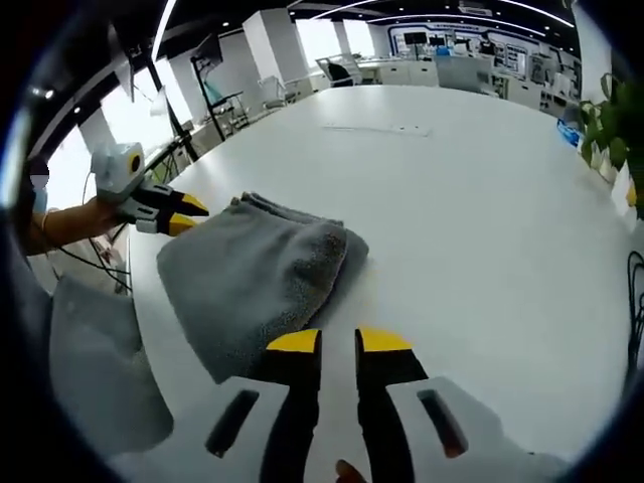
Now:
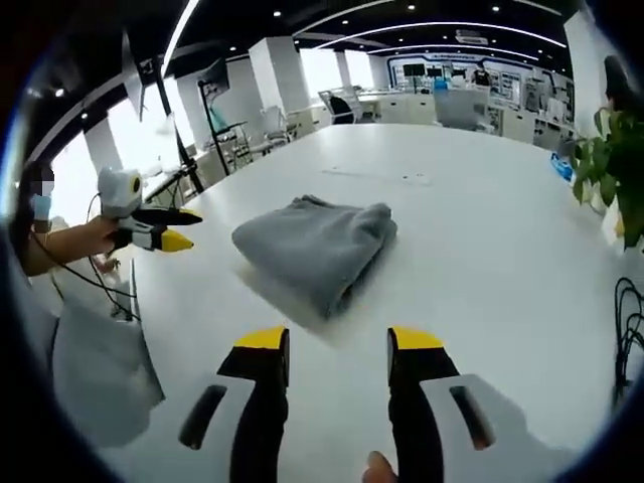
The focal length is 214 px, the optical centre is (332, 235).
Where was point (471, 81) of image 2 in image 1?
[475, 50]
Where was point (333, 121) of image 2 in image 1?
[331, 86]
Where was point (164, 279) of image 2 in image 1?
[157, 247]
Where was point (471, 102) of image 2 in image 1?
[474, 69]
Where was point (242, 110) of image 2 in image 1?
[237, 81]
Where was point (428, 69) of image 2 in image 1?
[430, 38]
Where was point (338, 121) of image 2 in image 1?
[336, 86]
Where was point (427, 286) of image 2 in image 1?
[425, 234]
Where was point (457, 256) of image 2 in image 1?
[459, 204]
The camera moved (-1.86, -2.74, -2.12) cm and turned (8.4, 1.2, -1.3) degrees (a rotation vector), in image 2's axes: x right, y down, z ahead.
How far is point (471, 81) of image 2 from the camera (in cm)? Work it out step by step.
Same point in image 1: (475, 50)
Lens distortion: too large to triangulate
Depth by eye: about 326.0 cm
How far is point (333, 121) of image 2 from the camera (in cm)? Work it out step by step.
Same point in image 1: (331, 86)
Lens distortion: too large to triangulate
Depth by eye: about 223.5 cm
